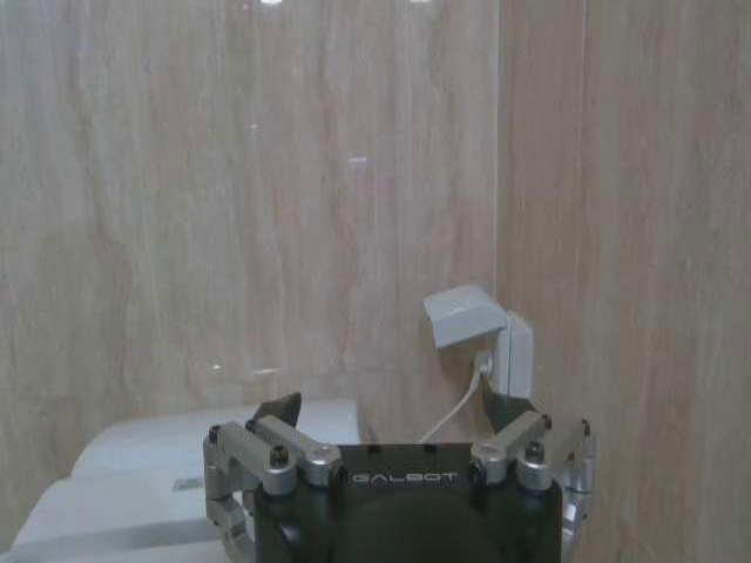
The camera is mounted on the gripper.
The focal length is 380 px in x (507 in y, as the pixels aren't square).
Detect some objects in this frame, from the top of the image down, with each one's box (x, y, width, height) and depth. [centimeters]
white electrical socket cover: [424, 285, 84, 63]; 57.2 cm
white toilet: [0, 400, 360, 163]; 45.8 cm

